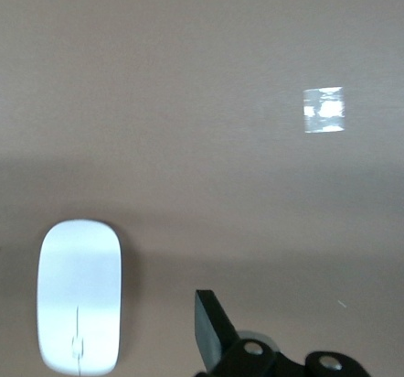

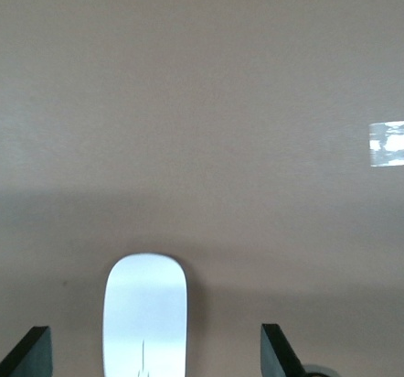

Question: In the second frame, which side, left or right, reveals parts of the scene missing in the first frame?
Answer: Left.

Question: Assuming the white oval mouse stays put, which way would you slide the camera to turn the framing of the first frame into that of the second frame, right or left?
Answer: Left.

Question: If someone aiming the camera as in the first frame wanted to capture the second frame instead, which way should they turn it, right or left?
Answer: Left.

